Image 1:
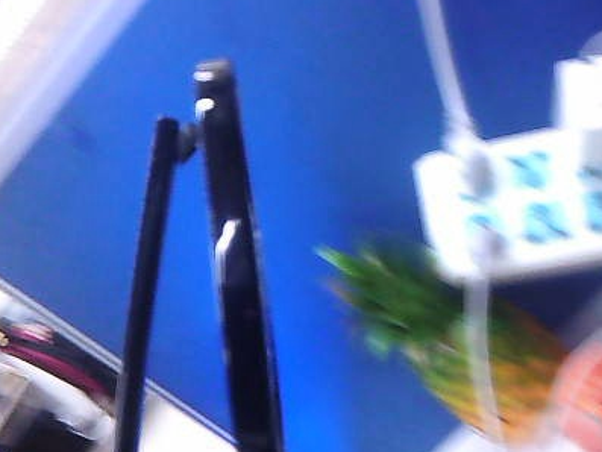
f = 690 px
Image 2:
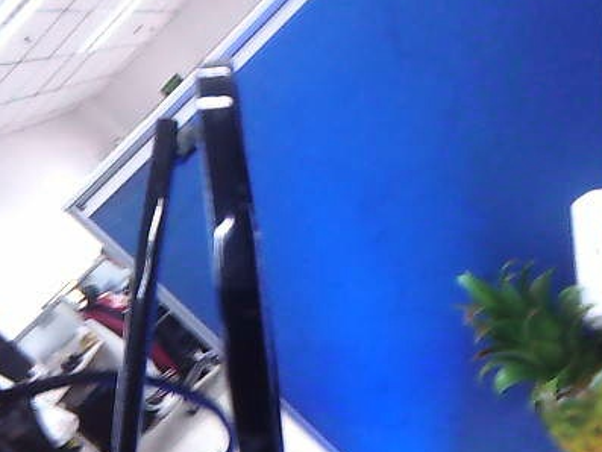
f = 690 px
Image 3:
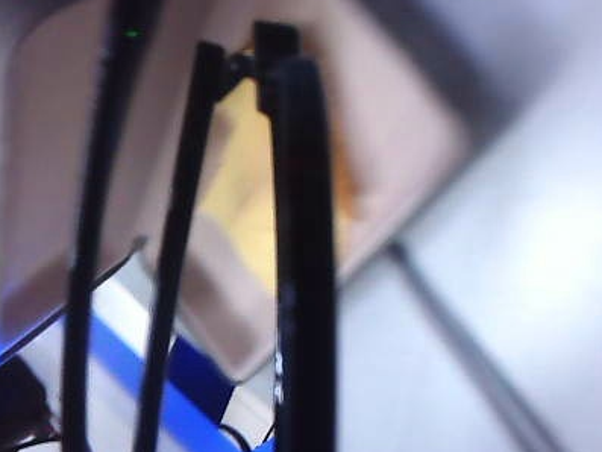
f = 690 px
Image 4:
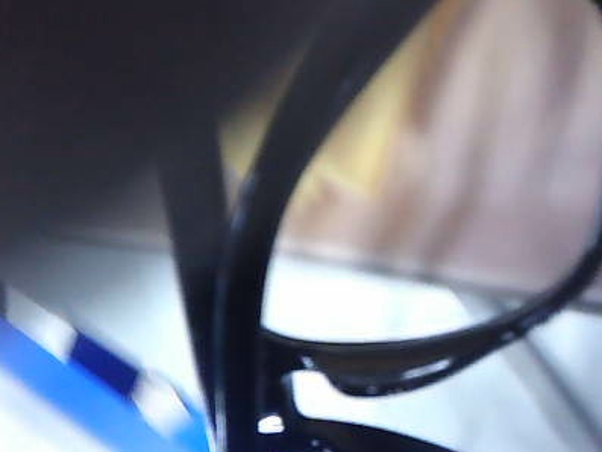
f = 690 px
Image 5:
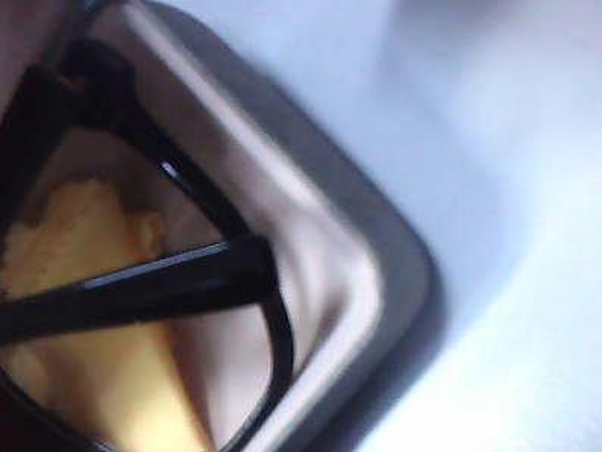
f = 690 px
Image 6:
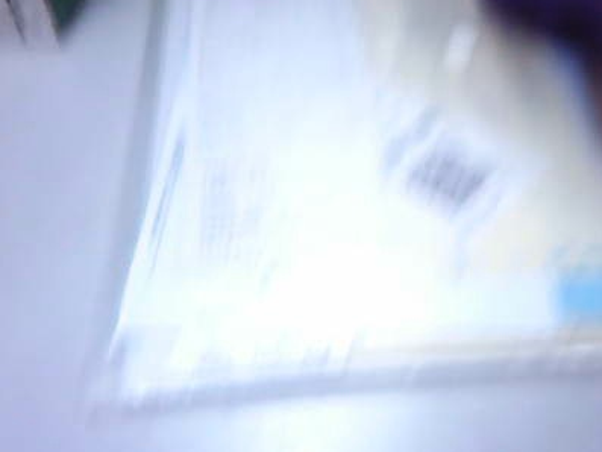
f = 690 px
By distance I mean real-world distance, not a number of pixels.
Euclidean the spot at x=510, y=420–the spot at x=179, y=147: 17.5 cm
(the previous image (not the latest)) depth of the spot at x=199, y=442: 10.2 cm
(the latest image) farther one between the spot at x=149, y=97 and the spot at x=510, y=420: The spot at x=149, y=97
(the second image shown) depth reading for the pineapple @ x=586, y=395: 46.1 cm
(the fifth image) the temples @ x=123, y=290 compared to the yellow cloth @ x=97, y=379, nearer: The temples
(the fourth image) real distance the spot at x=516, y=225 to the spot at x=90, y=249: 12.8 cm
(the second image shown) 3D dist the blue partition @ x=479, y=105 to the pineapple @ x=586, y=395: 21.4 cm
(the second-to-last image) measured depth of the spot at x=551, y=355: 7.4 cm
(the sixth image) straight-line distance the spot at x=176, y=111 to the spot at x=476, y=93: 13.6 cm
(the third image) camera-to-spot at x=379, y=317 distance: 20.7 cm
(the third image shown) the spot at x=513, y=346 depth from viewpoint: 17.5 cm
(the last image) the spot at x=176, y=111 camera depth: 31.6 cm
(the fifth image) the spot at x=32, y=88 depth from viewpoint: 8.1 cm
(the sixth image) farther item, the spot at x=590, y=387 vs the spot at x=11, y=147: The spot at x=11, y=147
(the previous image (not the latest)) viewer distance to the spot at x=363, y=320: 7.6 cm
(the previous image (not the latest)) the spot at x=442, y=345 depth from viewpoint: 8.4 cm
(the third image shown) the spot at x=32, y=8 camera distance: 10.9 cm
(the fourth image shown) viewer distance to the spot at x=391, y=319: 13.6 cm
